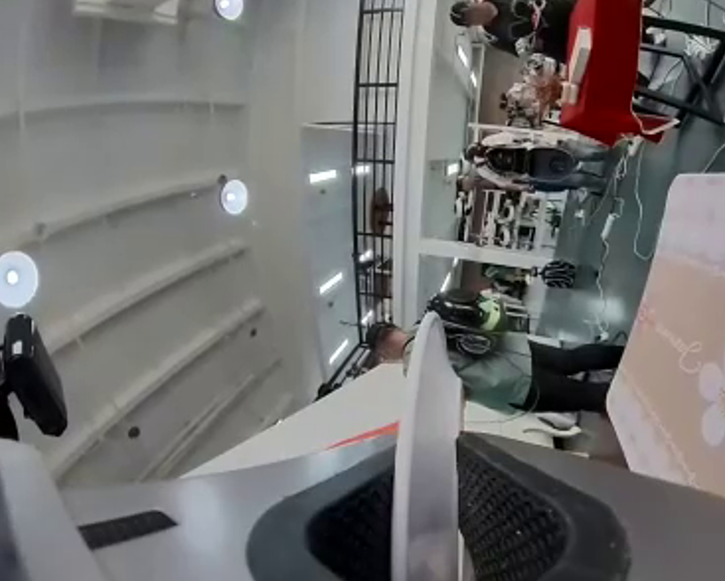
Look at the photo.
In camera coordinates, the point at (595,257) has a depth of 2.31 m.
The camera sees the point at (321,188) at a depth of 7.62 m.
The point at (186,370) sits 5.82 m from the camera.
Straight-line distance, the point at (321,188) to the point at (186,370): 5.14 m.
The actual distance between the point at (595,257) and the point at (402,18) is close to 4.63 m.
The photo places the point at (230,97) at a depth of 5.19 m.
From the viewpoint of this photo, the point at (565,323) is 3.03 m away.
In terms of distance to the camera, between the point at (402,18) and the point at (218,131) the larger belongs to the point at (218,131).
